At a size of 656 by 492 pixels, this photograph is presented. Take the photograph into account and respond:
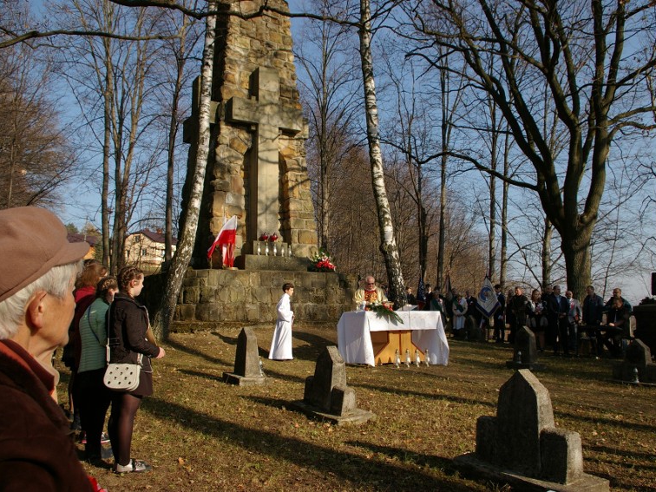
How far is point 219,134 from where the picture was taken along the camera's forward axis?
55.8ft

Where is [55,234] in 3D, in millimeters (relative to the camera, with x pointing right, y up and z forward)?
(-812, 34, 1678)

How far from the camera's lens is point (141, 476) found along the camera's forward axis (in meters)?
5.34

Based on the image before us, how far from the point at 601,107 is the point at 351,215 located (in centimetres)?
2931

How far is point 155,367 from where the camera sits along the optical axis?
10.7m

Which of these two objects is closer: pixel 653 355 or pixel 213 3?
pixel 213 3

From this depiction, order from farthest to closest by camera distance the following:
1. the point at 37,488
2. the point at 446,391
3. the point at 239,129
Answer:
the point at 239,129
the point at 446,391
the point at 37,488

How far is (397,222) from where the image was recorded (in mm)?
38372

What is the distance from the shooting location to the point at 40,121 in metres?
27.9

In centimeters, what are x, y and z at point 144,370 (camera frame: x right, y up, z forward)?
(-173, -117, 529)

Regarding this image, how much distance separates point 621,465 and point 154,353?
4841 millimetres

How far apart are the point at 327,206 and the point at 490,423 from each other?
25.9 m

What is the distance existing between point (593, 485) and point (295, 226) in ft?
45.6

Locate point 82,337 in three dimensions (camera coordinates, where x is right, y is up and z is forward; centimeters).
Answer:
(-243, -91, 557)

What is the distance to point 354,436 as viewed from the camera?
6.67 metres

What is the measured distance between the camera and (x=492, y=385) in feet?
33.5

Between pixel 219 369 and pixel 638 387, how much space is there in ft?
26.4

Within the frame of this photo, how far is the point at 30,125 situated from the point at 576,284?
24.5 meters

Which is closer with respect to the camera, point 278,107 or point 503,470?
point 503,470

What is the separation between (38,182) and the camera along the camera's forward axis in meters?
30.1

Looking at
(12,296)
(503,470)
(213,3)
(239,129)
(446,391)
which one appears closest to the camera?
(12,296)

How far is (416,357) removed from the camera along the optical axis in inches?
490

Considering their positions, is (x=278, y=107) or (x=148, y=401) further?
(x=278, y=107)
